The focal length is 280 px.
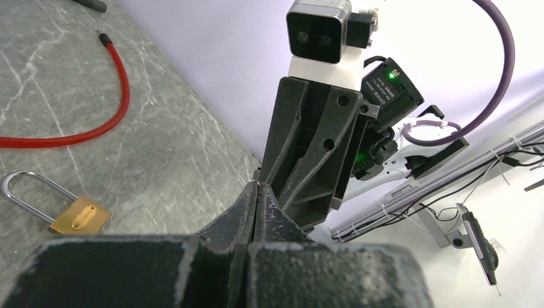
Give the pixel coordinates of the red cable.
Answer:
(101,131)

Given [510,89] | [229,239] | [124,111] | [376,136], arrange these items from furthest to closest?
1. [510,89]
2. [124,111]
3. [376,136]
4. [229,239]

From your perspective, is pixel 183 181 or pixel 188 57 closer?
pixel 183 181

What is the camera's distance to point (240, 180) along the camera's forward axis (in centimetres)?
67.4

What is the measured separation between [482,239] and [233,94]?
70.4 centimetres

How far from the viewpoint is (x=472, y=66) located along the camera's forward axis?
2.111 feet

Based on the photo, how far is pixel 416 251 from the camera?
1028 mm

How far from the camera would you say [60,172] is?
36.1 centimetres

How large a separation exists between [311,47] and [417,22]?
1.889 ft

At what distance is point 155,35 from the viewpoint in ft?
2.621

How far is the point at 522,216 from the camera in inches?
32.16

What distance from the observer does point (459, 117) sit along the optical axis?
2.267 ft

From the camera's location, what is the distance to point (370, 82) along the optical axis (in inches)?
10.45

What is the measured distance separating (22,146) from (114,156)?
115 millimetres

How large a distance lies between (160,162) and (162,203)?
3.38 inches

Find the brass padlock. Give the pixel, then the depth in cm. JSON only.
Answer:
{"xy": [79, 216], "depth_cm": 33.2}

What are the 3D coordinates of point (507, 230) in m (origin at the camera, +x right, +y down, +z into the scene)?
(0.731, 0.230, 0.847)

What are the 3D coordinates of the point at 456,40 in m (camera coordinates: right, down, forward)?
(0.427, -0.266, 0.631)

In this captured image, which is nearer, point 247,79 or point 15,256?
point 15,256
